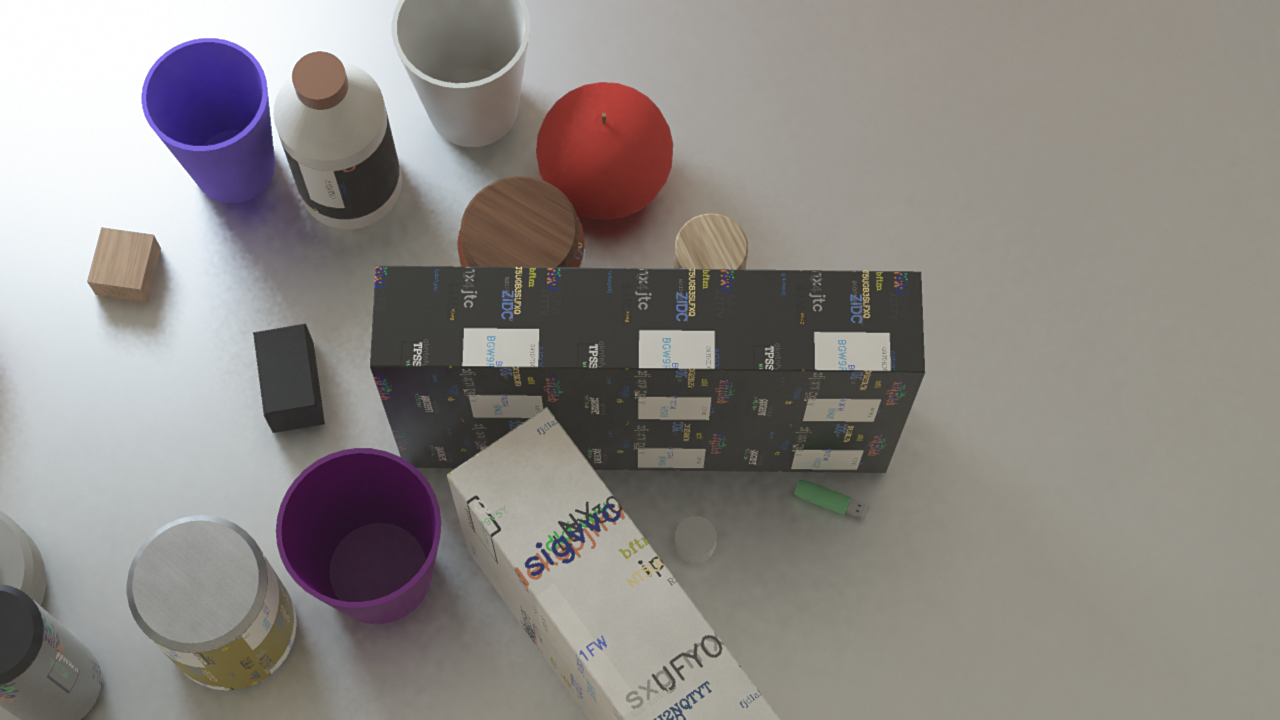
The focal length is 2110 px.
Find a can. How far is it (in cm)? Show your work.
Position in the image: (212, 602)
Opposite edges: (162, 651), (263, 554)
Size in pixels = √((263 - 162)² + (651 - 554)²) = 140 px
Physical size ≈ 7.1 cm
Depth = focal length × physical size / size in pixels = 2110 × 7.1 / 140 = 107.0 cm
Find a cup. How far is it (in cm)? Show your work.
Position in the image: (213, 111)
Opposite edges: (168, 50), (271, 177)
Size in pixels = √((271 - 168)² + (177 - 50)²) = 164 px
Physical size ≈ 10.2 cm
Depth = focal length × physical size / size in pixels = 2110 × 10.2 / 164 = 131.2 cm
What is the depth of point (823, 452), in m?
1.203
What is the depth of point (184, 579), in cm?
110.4
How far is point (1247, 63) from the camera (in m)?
1.334
